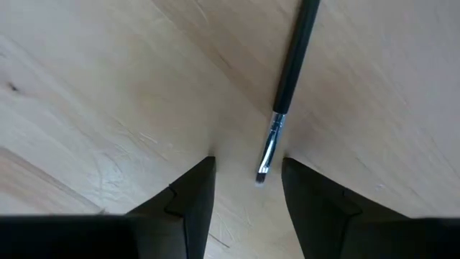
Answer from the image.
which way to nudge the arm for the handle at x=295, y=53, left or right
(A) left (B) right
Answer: (B) right
